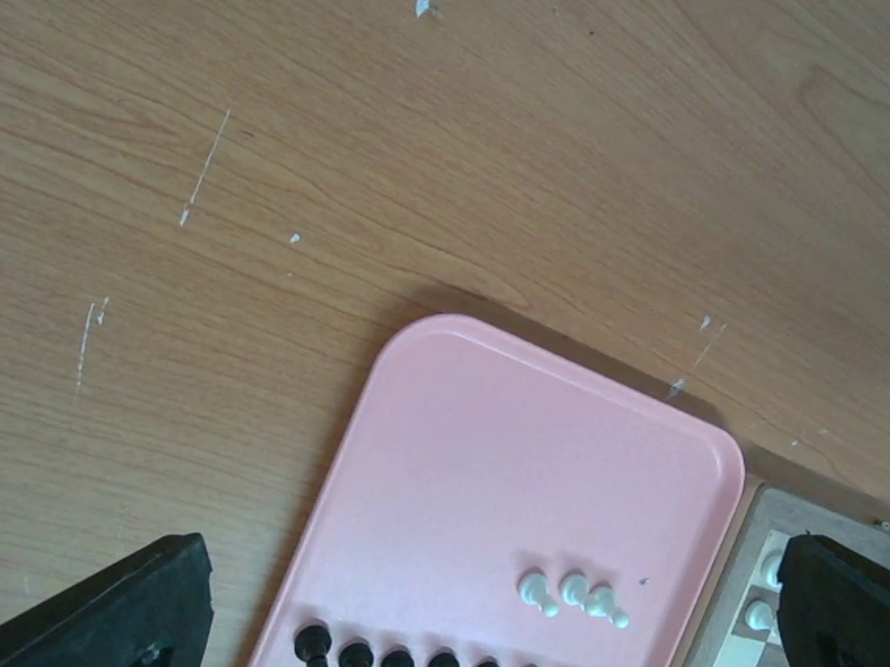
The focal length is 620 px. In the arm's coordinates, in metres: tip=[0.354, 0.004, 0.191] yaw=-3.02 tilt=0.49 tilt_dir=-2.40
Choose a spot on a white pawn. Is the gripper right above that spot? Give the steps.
White pawn: at (533, 588)
Where the gripper would land: (324, 374)
Gap right in the image ≈ 0.095 m
Gap up in the image ≈ -0.113 m
Image right, in the arm's axes = (cos(yaw), sin(yaw)) = (cos(-3.02), sin(-3.02)) = (-0.993, -0.121)
Image up, in the arm's axes = (-sin(yaw), cos(yaw)) = (0.121, -0.993)
Move = gap right · image right + gap up · image up = 0.095 · (-0.993, -0.121) + (-0.113) · (0.121, -0.993) = (-0.108, 0.101) m
New position = tip + move = (0.354, 0.004) + (-0.108, 0.101) = (0.246, 0.105) m
Length of the move = √((-0.108)² + 0.101²) = 0.148 m
Lined up (within 0.02 m)? 0.148 ≥ 0.02, so no
